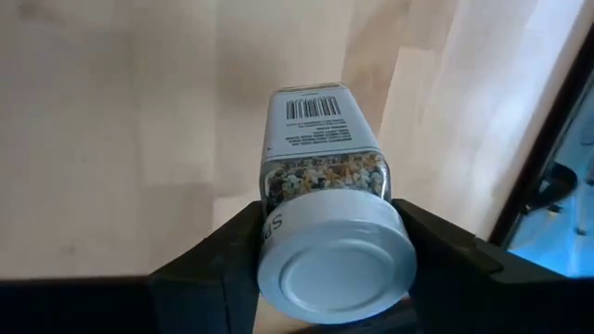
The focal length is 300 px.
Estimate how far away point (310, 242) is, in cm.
7.3
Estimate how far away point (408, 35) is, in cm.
24.0
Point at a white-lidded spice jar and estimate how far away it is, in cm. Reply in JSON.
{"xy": [337, 269], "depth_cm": 7.7}
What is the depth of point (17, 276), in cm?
20.0
